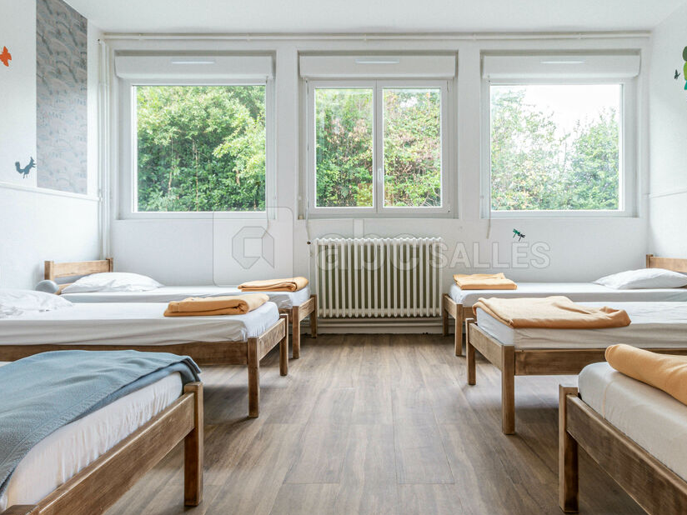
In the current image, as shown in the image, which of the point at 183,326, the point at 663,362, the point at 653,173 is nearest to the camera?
the point at 663,362

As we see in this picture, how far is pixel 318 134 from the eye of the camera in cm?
507

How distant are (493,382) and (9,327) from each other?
2.53m

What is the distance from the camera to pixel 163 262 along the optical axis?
16.6 ft

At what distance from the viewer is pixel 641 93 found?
477cm

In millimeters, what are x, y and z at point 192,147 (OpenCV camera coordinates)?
(-1344, -986, 5121)

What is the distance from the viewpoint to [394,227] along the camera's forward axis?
4968 millimetres

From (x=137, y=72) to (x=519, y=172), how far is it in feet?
11.4

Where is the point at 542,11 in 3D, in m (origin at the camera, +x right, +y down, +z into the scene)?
(1.57, -1.94, 4.28)

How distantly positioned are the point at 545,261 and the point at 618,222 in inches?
28.6

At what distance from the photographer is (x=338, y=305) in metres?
4.86

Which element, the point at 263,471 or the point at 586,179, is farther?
the point at 586,179

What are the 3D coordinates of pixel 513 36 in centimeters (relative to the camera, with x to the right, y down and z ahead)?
(149, -193, 475)

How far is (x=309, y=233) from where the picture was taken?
4.98m

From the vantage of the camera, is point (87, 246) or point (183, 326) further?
point (87, 246)

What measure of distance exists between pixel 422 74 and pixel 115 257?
3.14 meters

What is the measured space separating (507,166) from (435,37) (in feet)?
4.25

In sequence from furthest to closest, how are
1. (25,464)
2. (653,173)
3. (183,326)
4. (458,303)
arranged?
(653,173), (458,303), (183,326), (25,464)

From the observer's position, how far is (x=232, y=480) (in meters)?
1.98

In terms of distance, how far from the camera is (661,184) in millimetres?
4539

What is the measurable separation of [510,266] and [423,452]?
3.00 meters

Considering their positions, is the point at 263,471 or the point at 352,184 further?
the point at 352,184

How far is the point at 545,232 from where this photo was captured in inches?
190
